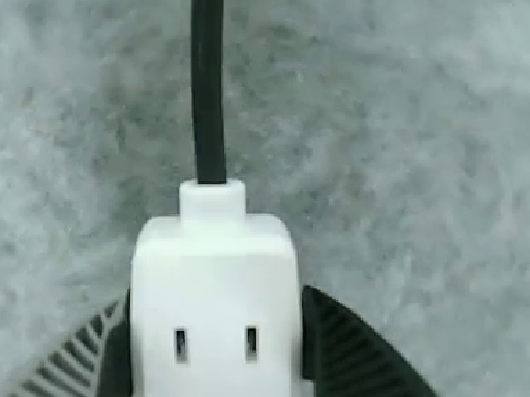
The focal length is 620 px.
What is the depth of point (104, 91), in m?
0.141
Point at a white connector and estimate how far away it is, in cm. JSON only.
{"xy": [216, 291], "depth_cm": 11.1}
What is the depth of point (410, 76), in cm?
14.1
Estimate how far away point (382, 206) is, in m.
0.145
